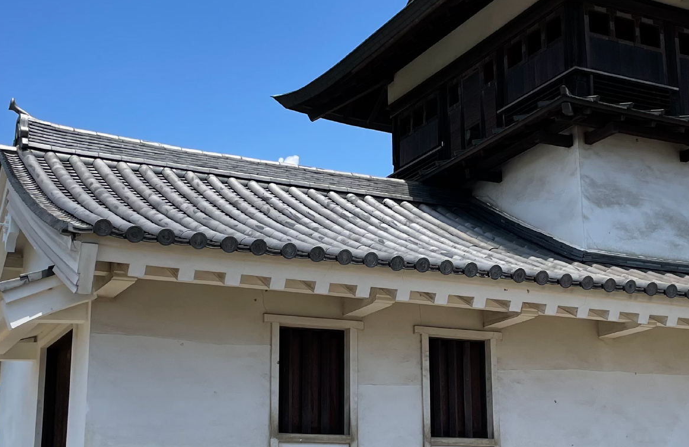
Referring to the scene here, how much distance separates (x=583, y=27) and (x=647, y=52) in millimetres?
951

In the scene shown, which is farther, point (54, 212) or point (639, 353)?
point (639, 353)

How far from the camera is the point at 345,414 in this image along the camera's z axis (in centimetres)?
846

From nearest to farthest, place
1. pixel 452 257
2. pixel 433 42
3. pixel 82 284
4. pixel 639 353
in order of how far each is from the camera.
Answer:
1. pixel 82 284
2. pixel 452 257
3. pixel 639 353
4. pixel 433 42

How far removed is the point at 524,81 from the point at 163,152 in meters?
4.29

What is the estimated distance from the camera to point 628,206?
1082 centimetres

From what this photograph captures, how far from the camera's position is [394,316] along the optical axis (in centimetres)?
884

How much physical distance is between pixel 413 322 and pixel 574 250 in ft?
7.73

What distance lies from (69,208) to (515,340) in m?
4.25

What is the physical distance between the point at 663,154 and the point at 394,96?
4.55 metres

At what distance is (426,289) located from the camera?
26.0 feet

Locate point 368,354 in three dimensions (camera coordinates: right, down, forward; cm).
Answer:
(21, 114, 864)

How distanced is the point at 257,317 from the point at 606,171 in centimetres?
455

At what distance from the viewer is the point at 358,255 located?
7461 mm

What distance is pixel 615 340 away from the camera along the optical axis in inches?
383

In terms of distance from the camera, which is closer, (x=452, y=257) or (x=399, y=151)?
(x=452, y=257)

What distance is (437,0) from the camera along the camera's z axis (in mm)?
12010

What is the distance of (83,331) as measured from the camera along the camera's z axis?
780 centimetres

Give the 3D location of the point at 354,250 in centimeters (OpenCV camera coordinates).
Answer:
(8, 21, 761)

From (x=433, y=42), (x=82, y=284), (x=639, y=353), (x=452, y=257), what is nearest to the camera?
(x=82, y=284)

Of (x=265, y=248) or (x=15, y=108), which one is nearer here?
(x=265, y=248)

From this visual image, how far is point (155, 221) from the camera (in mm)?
7446

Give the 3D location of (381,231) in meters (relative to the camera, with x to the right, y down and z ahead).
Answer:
(0.35, 0.08, 9.42)
